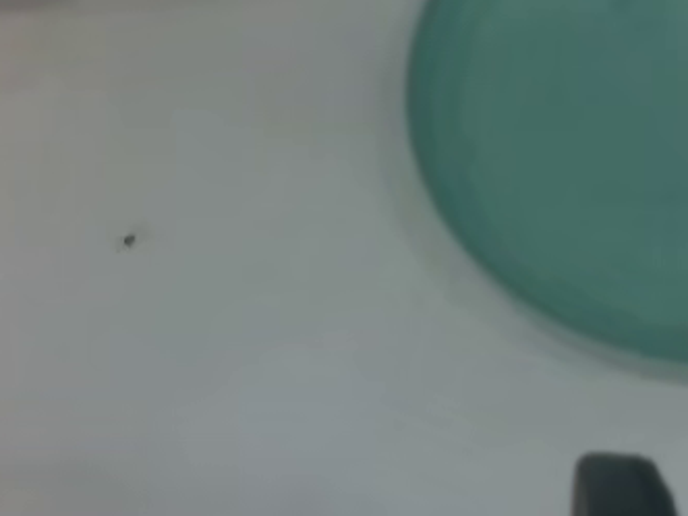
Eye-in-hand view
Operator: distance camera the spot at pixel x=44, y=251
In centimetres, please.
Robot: 46.4 cm
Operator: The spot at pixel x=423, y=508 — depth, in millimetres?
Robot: 396 mm
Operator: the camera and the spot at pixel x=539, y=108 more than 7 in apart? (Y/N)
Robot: Y
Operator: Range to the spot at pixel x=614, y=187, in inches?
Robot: 16.2 in
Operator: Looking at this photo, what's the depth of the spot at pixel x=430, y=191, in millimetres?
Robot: 422 mm
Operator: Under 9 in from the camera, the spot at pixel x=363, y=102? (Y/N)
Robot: N
